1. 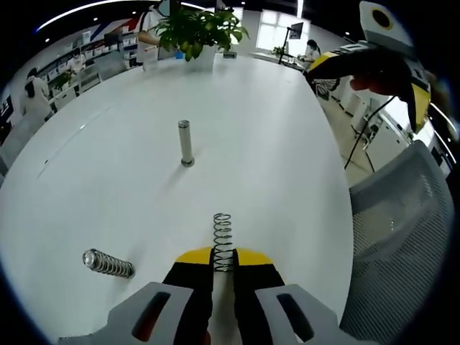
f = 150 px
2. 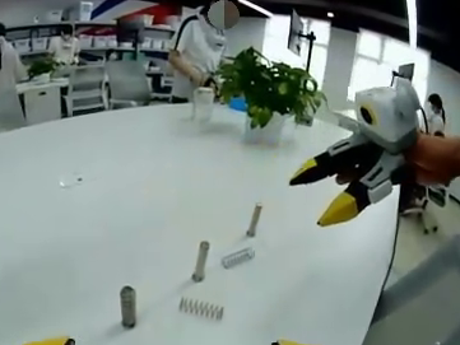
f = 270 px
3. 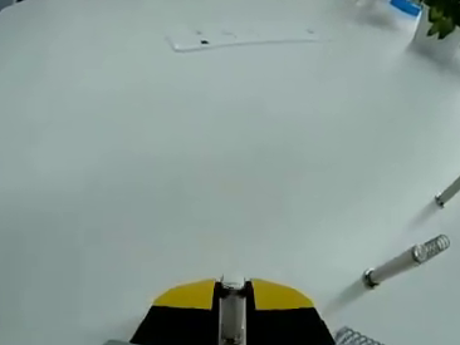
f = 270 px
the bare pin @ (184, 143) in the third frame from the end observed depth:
158 mm
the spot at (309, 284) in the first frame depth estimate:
105 mm
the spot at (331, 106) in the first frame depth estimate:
3032 mm
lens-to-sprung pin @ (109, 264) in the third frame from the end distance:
67 mm
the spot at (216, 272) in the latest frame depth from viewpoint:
169 mm
